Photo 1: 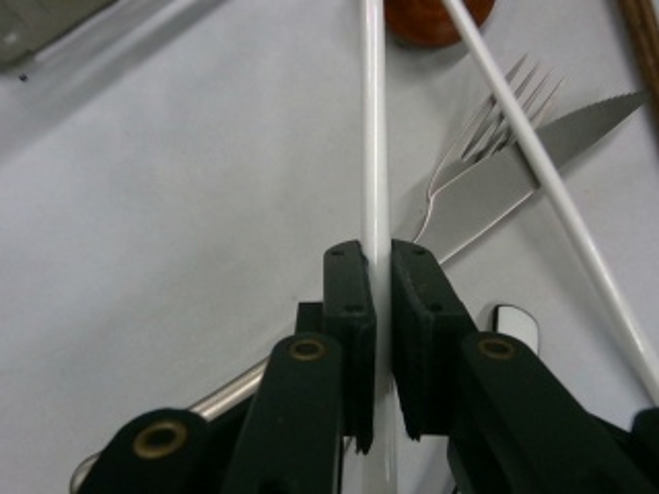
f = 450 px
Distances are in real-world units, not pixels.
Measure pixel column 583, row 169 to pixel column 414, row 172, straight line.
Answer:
about 7.1 centimeters
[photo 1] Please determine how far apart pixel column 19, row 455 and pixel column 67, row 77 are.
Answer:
about 12.0 centimeters
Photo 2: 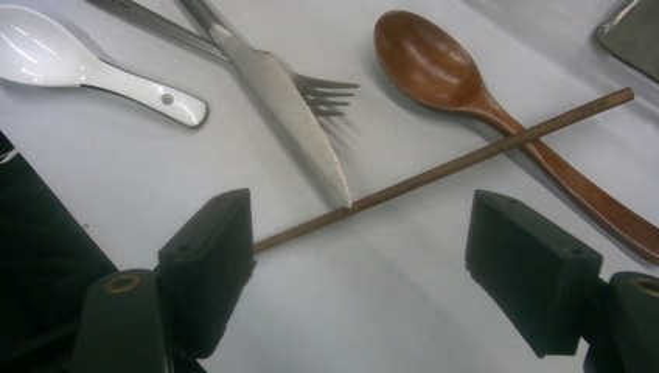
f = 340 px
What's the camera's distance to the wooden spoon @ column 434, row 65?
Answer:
about 17.5 centimeters
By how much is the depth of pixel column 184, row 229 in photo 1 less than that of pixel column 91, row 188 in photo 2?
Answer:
3.3 centimeters
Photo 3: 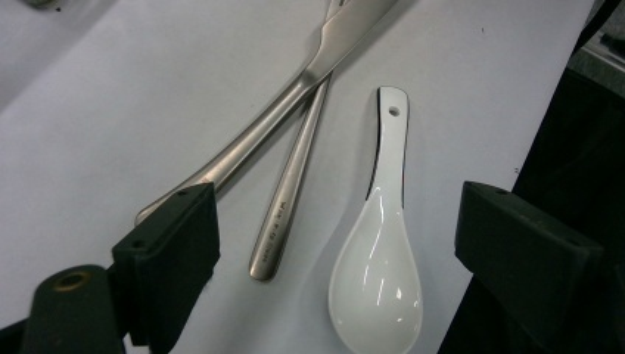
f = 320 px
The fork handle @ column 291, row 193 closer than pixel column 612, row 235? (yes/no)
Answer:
yes
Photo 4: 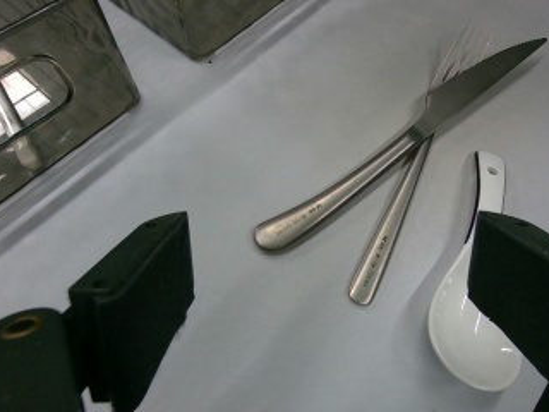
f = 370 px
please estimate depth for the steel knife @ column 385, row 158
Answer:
about 21.3 centimeters
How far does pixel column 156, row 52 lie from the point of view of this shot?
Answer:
about 25.3 centimeters
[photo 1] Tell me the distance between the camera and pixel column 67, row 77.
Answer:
about 15.3 centimeters
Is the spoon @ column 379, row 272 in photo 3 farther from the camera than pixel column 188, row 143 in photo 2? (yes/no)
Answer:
no
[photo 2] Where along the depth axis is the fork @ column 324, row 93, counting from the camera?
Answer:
about 18.9 centimeters
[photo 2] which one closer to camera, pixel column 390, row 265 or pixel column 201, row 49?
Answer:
pixel column 390, row 265
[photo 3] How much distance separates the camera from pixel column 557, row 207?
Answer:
about 22.4 centimeters
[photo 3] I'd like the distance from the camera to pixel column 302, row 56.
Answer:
about 18.0 centimeters
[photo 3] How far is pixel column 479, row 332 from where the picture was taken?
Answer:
about 19.6 centimeters
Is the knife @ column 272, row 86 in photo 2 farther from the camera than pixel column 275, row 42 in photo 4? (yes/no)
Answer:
no
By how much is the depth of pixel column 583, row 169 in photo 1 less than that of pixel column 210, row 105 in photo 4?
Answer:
5.9 centimeters
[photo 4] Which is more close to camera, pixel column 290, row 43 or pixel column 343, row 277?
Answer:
pixel column 343, row 277
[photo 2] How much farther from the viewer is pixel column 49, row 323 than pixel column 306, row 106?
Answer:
about 3.9 centimeters
